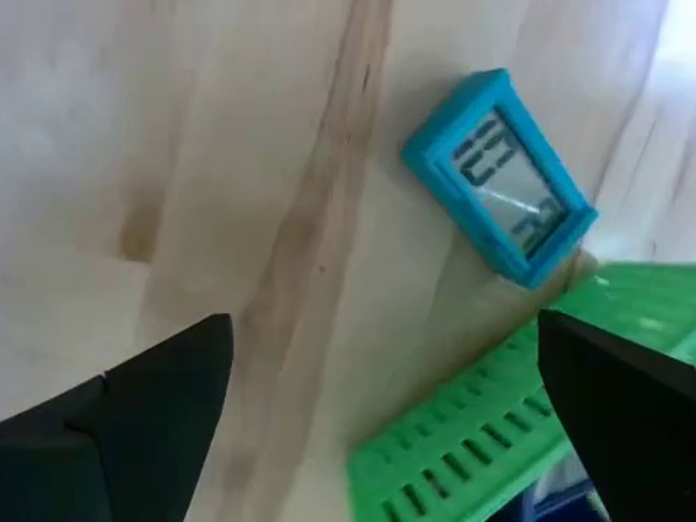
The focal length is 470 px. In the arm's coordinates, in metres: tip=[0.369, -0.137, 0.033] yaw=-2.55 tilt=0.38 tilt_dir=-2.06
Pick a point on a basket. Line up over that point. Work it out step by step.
Basket: pixel (690, 302)
Where the gripper would land: (336, 289)
Gap right in the image ~ 0.091 m
Gap up in the image ~ 0.001 m
Image right, in the arm's axes = (cos(yaw), sin(yaw)) = (cos(-2.55), sin(-2.55)) = (-0.830, -0.558)
Image up, in the arm's axes = (-sin(yaw), cos(yaw)) = (0.558, -0.830)
Move = gap right * image right + gap up * image up = 0.091 * (-0.830, -0.558) + 0.001 * (0.558, -0.830) = (-0.075, -0.052) m
New position = tip + move = (0.369, -0.137) + (-0.075, -0.052) = (0.294, -0.189) m
Length of the move = sqrt((-0.075)**2 + (-0.052)**2) = 0.091 m
Lined up already (within 0.02 m)? 0.091 >= 0.02, so no
